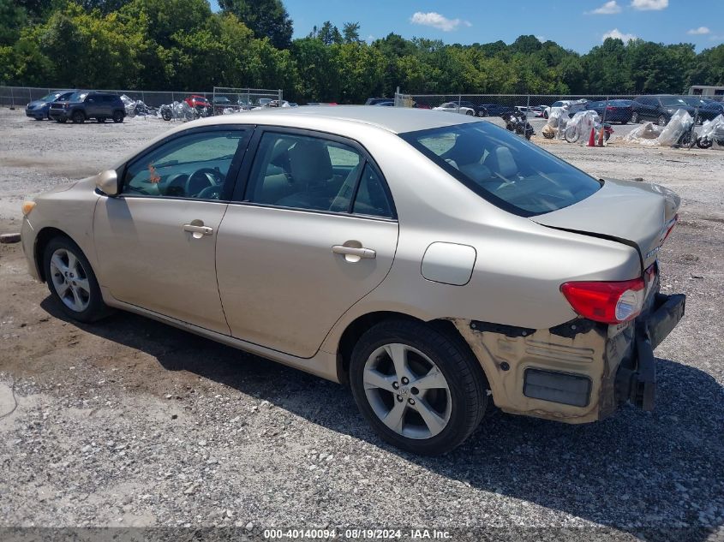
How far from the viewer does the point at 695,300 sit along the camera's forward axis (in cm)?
547

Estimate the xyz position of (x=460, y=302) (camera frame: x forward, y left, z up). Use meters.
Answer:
(2.87, -0.46, -0.15)

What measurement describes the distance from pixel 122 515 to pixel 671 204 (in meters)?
3.33

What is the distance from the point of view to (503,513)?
2.86 metres

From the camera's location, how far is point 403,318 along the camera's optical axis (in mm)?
3117

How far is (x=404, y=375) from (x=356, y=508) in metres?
0.68

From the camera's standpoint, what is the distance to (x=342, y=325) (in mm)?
3314

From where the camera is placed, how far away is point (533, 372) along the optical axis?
111 inches

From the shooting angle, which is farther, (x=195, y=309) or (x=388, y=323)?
(x=195, y=309)

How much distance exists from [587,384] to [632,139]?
921 inches

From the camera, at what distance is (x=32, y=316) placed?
16.7 feet

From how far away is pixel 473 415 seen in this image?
3.01 meters

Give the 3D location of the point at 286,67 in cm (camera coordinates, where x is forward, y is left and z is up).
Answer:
(6244, 760, 2057)

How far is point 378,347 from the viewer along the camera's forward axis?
3.21 metres

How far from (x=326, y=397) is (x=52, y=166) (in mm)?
13013

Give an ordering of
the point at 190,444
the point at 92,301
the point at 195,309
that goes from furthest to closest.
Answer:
the point at 92,301 → the point at 195,309 → the point at 190,444

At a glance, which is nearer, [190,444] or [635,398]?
[635,398]

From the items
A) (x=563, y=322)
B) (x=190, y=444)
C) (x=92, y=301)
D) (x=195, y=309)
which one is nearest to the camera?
(x=563, y=322)

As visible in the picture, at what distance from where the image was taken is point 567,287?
8.73 ft

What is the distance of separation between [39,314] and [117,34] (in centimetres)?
5540

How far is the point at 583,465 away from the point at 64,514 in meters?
2.55

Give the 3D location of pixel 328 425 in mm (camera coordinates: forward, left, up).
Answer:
(3580, 193, -897)

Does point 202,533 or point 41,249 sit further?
point 41,249
